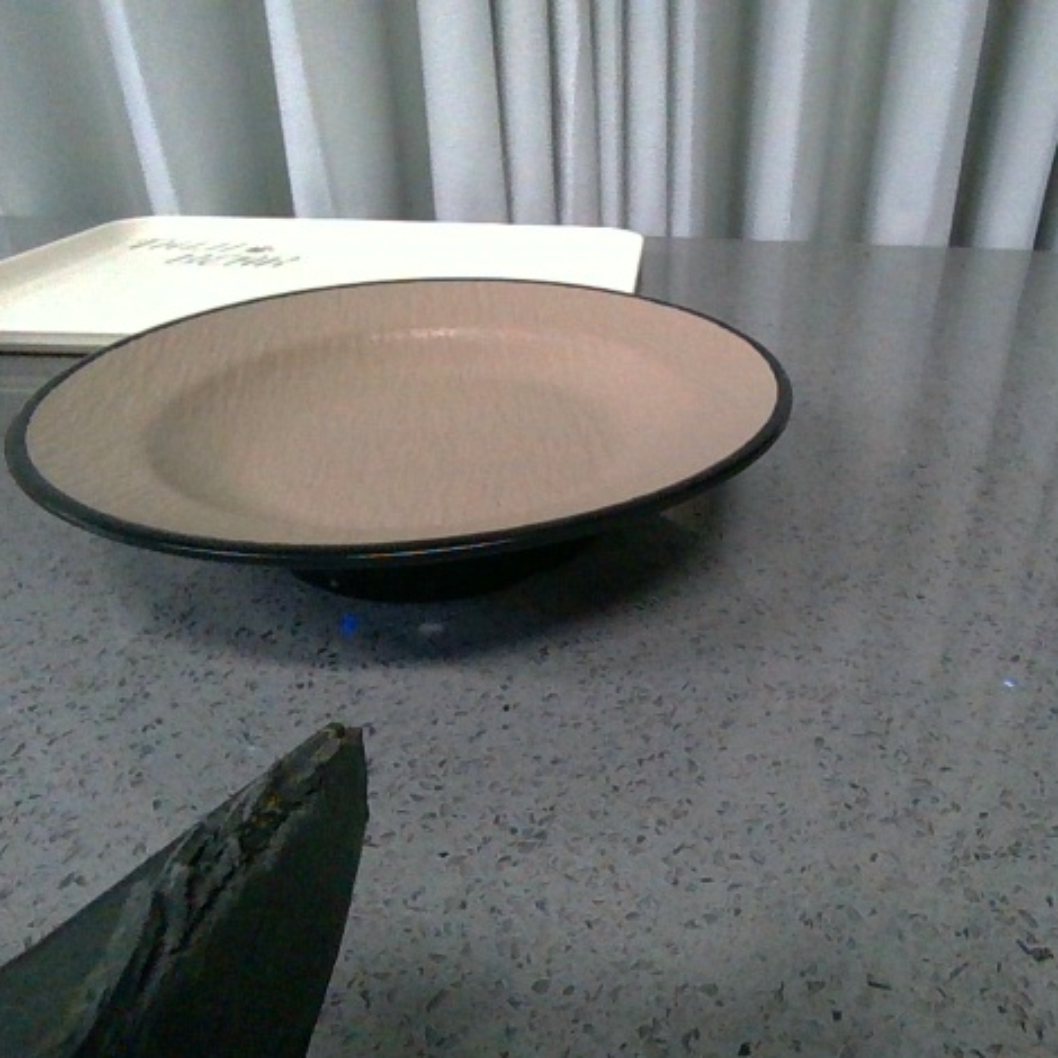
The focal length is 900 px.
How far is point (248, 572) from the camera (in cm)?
26.5
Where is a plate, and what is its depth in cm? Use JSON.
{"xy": [390, 422], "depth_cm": 31.3}
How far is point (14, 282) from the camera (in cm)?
55.1
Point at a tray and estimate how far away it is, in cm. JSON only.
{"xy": [120, 280], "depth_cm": 57.6}
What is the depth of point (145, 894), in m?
0.070
